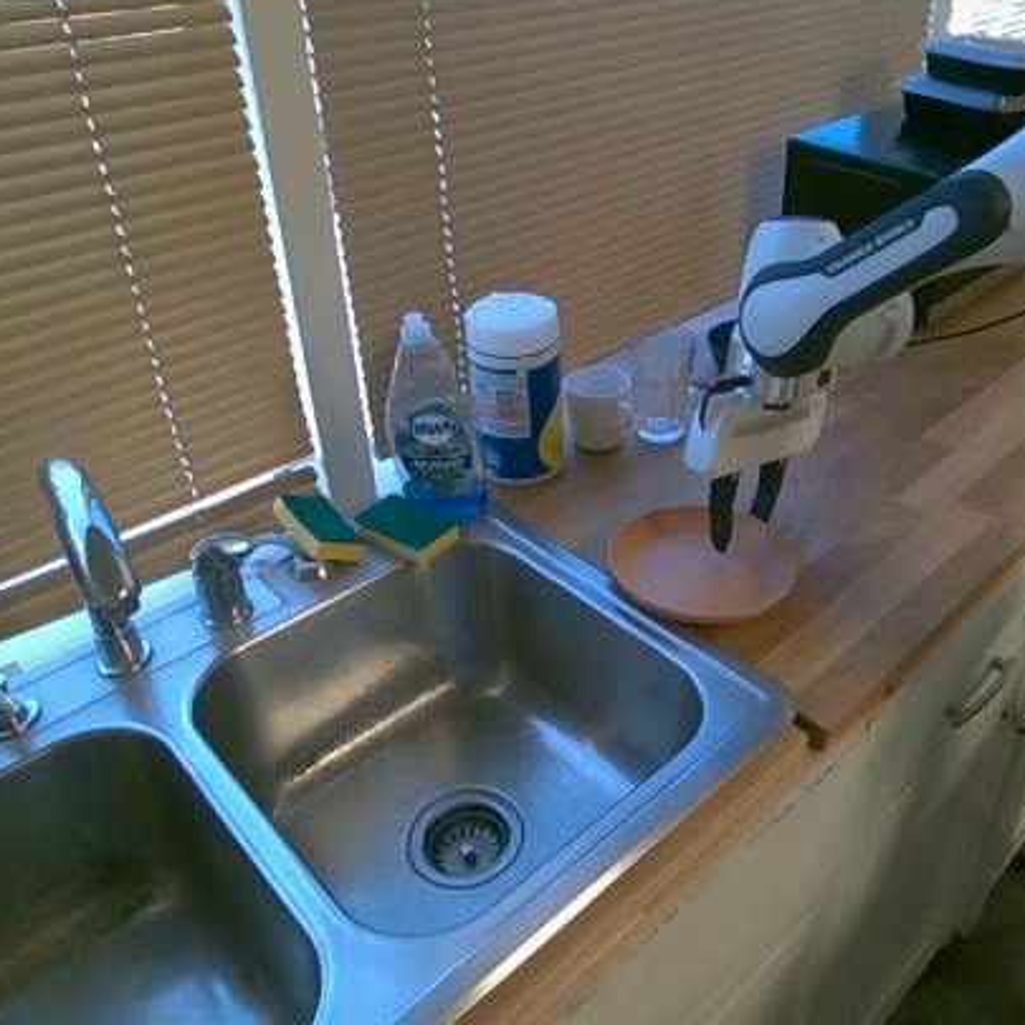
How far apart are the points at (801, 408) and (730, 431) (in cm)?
12.7
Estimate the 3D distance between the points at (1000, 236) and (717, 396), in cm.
31.3
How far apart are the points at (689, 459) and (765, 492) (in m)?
0.145
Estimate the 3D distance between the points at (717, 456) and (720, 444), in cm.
1.3
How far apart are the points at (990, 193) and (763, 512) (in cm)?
46.2
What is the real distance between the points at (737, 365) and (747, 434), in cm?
6.9
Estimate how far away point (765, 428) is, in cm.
104.0
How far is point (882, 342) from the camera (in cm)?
92.0
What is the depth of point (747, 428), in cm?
102.1
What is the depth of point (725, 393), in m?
0.995
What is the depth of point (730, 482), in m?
1.035
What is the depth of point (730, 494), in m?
1.042
